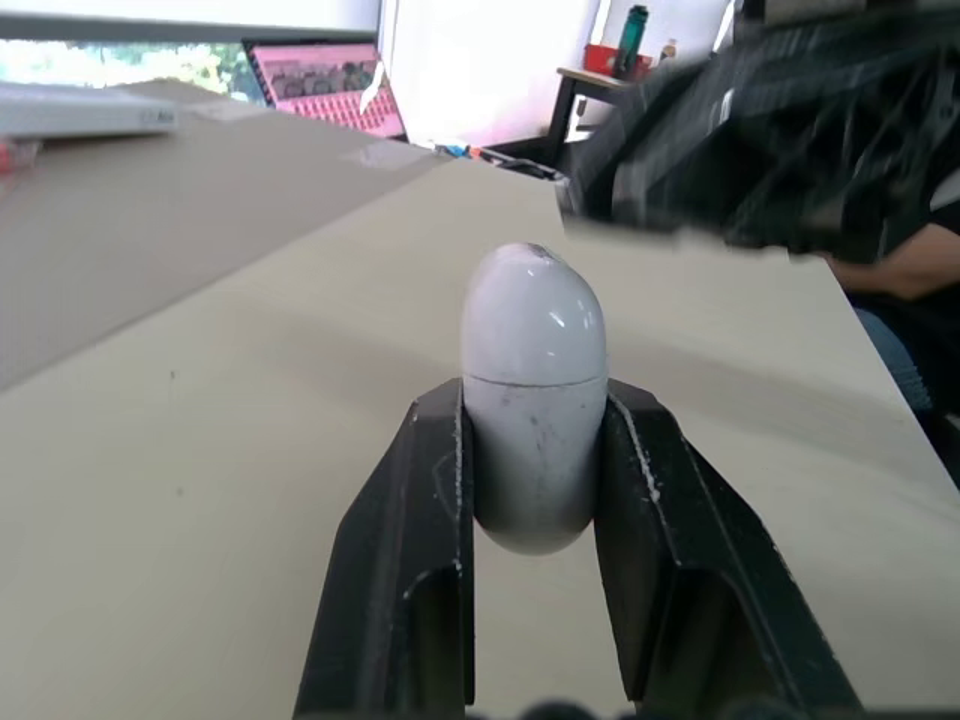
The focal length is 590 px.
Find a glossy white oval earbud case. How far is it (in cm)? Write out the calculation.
Position in the image: (533, 393)
Edges: (464, 399), (605, 399)
Size in the image = 605 - 464 = 141 px
Actual size ≈ 1.9 cm
Distance = focal length × actual size / size in the image = 590 × 1.9 / 141 = 8.0 cm
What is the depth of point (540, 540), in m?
0.081
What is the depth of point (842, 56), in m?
0.087
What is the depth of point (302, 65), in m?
0.961
